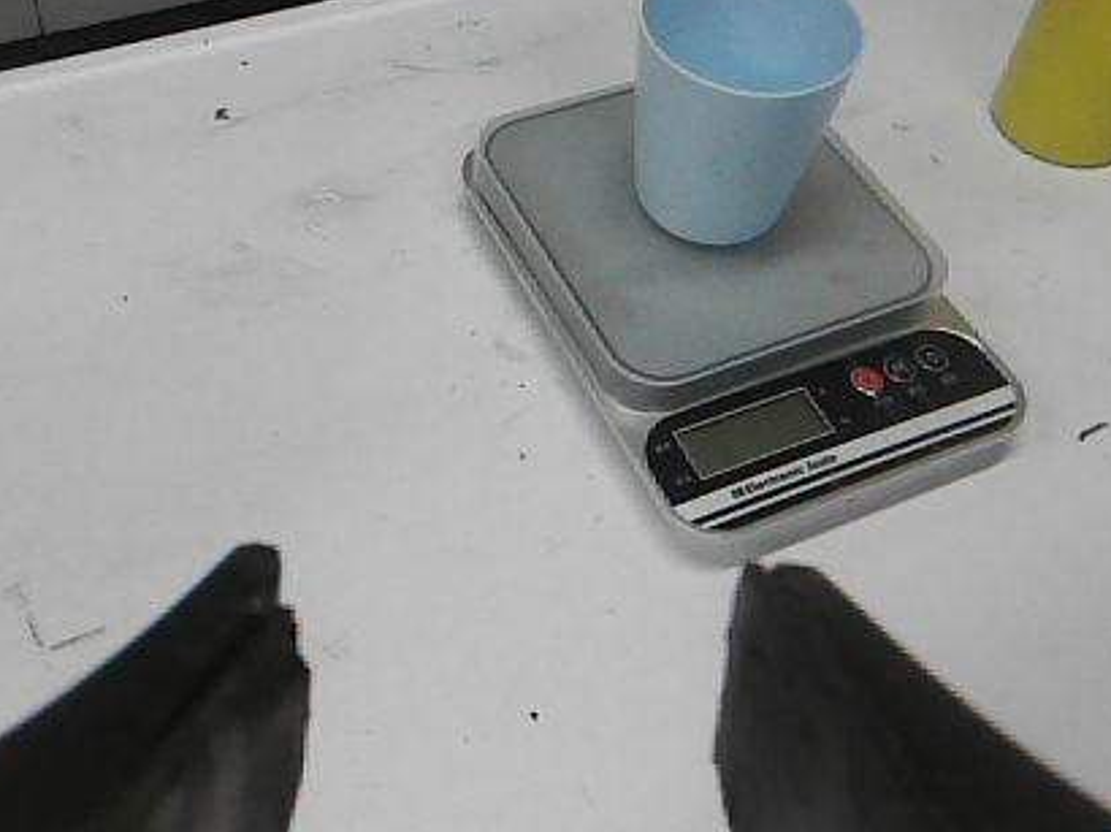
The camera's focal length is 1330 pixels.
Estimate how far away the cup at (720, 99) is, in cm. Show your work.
Actual span ≈ 6.5 cm
Edge pixels: (635, 92), (829, 108)
Span in the image = √((829 - 635)² + (108 - 92)²) = 195 px
Depth = focal length × actual span / span in the image = 1330 × 6.5 / 195 = 44.3 cm
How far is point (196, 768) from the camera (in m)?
0.09
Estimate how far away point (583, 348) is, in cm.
47.0
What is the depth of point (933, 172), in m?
0.58
